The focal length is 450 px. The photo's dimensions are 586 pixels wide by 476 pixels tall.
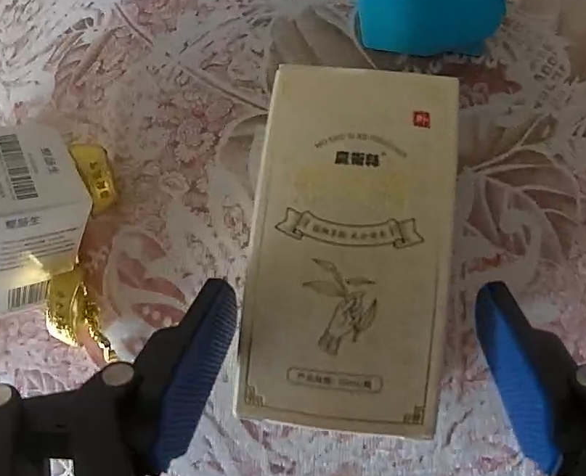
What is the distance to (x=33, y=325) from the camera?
187 mm

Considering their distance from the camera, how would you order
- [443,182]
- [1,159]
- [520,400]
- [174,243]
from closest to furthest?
[520,400] < [443,182] < [1,159] < [174,243]

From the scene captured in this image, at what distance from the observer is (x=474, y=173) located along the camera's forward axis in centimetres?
15.3

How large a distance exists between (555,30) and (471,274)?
0.359ft

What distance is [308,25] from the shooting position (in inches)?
6.89

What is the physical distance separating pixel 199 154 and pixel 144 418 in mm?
121

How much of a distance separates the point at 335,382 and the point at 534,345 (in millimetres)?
48

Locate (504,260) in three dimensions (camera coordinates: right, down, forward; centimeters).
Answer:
(7.3, 0.9, 14.5)

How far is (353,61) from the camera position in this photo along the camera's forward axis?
0.553 feet

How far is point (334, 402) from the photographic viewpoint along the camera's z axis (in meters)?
0.106

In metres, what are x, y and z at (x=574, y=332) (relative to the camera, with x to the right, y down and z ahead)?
(0.096, 0.036, 0.131)

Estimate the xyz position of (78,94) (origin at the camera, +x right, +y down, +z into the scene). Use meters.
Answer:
(-0.108, -0.067, 0.196)

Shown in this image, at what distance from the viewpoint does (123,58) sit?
0.193 m

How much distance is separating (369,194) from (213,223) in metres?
0.081

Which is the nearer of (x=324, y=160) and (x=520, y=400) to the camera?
(x=520, y=400)

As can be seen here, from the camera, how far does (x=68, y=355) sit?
7.04 inches

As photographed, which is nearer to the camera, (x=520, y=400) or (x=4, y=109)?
(x=520, y=400)

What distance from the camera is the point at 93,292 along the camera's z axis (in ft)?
0.581

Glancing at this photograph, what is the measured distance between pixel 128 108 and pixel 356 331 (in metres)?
0.145

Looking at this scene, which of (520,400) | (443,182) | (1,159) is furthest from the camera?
(1,159)

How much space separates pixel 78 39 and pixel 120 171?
0.087m

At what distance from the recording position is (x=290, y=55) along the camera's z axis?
0.571ft

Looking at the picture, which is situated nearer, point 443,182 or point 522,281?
point 443,182
